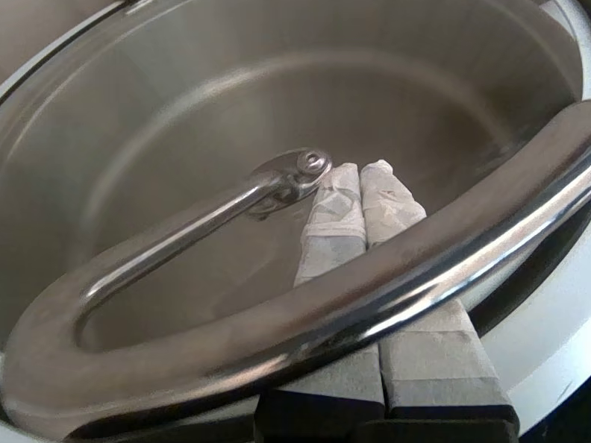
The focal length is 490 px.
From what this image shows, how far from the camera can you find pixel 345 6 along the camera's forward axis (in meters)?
0.339

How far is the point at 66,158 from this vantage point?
320 mm

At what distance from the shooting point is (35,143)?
303 millimetres

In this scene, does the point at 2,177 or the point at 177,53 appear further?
the point at 177,53

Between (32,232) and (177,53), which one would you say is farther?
(177,53)

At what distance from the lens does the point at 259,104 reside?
376 mm

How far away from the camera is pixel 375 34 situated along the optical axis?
1.106 feet

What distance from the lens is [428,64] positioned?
31.8 centimetres

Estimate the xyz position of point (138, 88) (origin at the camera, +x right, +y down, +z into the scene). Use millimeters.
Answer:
(-112, -96, 354)

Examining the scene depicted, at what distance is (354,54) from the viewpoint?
35.4 cm

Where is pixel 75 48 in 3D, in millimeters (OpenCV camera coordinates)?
(-149, -118, 335)

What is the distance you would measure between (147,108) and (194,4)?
83mm

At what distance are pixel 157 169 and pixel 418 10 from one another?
0.211 meters

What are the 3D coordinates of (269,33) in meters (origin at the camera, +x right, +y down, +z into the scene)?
(-0.019, -0.142, 0.366)

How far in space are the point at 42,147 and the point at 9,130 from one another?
0.020 metres

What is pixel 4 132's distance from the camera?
0.292 m

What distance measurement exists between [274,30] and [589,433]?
33.1 centimetres

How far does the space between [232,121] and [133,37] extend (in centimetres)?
8.9

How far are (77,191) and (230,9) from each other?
16.9 centimetres

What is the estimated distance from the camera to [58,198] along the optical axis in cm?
30.8
